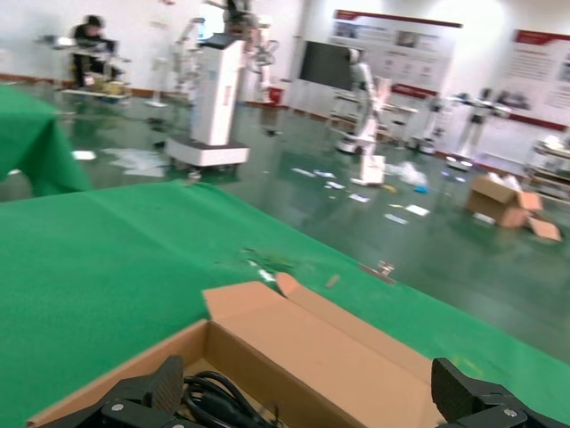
How far from the camera would you say point column 272, row 243 is, in m?
around 0.69 m
I'm trying to figure out if point column 413, row 251 or the box at column 312, row 349 is closer to the camera. Which?
the box at column 312, row 349
How far does the camera sit from point column 287, row 179, in m?
around 3.54 m
Which has the larger distance to the camera, point column 552, row 399 or point column 12, row 186?
point column 12, row 186
